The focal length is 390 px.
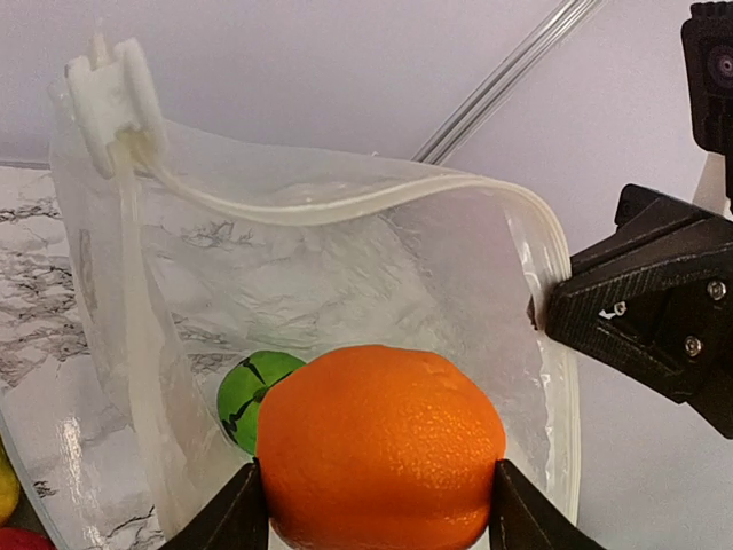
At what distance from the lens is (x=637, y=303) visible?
0.114 meters

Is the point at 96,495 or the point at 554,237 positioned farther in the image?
the point at 96,495

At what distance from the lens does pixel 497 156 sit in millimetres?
598

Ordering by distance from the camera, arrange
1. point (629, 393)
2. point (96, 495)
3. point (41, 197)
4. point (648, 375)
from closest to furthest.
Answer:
point (648, 375)
point (96, 495)
point (41, 197)
point (629, 393)

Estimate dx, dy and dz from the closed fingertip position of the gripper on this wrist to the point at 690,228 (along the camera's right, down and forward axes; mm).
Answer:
(102, -71, 3)

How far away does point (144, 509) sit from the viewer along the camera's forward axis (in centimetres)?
20.5

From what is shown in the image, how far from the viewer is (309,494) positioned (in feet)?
0.257

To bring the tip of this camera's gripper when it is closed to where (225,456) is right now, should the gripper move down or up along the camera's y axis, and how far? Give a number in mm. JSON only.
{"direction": "down", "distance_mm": 84}

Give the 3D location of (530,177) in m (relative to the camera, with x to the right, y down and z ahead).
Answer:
(0.250, -0.167, 0.564)

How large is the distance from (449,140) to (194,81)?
43.1 centimetres

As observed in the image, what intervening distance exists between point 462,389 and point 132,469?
0.832ft

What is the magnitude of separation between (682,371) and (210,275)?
0.387 metres

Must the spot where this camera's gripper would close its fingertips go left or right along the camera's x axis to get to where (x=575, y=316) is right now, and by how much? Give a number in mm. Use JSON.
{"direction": "right", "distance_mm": 52}

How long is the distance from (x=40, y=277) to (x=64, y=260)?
0.031m

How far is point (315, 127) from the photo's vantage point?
503 millimetres

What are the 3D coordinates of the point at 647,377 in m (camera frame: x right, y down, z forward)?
(0.090, 0.031, 0.102)

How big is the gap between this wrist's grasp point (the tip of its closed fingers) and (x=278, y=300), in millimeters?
338

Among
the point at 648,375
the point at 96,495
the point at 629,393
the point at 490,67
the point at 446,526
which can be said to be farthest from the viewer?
the point at 490,67

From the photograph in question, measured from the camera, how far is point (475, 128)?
619 millimetres

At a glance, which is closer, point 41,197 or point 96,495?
point 96,495

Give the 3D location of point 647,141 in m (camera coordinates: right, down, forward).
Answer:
(0.395, -0.203, 0.436)

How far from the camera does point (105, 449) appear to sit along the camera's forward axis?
0.696 ft

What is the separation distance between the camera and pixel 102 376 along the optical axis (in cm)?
24.2

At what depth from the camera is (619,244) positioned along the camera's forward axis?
0.322 feet

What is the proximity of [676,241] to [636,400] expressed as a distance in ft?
1.640

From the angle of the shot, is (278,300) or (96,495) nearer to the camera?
(96,495)

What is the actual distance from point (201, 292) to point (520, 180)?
493 millimetres
